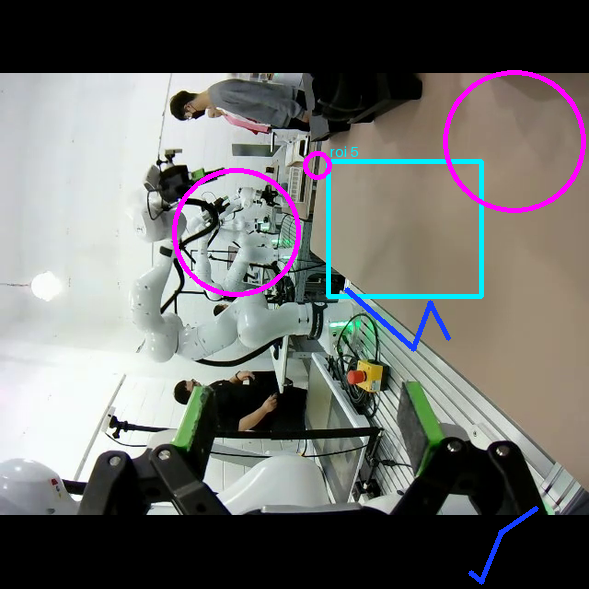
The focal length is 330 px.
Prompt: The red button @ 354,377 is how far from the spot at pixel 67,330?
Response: about 16.5 ft

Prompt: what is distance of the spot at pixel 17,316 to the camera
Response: about 14.0 ft

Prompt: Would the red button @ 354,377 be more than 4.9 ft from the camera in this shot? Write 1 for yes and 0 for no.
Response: 0

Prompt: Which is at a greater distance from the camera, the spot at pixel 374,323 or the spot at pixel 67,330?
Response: the spot at pixel 67,330

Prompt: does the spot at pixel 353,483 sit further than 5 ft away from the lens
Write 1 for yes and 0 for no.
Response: 0

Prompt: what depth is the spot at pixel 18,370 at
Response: about 10.3 ft

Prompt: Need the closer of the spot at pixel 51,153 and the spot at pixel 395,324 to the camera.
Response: the spot at pixel 395,324

